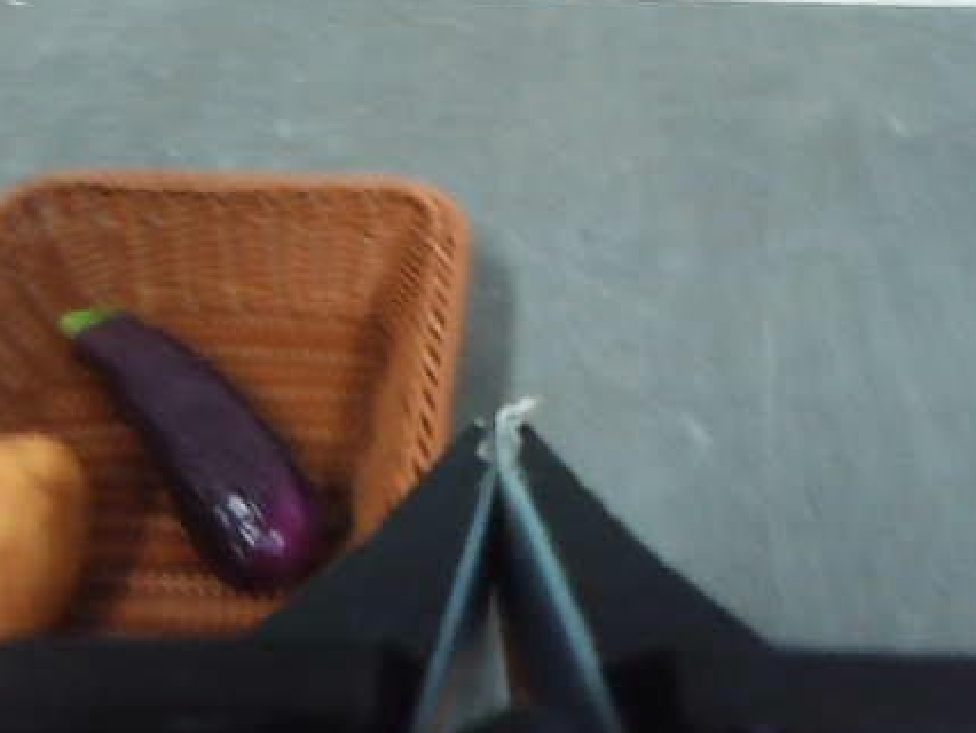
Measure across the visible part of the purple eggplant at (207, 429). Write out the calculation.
Actual span ≈ 3.6 cm
Edge pixels: (156, 465), (248, 401)
Span in the image = √((248 − 156)² + (465 − 401)²) = 112 px
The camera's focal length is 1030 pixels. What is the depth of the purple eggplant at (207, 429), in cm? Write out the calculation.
Depth = focal length × actual span / span in the image = 1030 × 3.6 / 112 = 33.1 cm
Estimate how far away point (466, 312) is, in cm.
46.9
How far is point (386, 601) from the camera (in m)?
0.084
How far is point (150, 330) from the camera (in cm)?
39.4
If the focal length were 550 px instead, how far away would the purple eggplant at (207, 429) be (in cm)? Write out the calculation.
Depth = focal length × actual span / span in the image = 550 × 3.6 / 112 = 17.7 cm
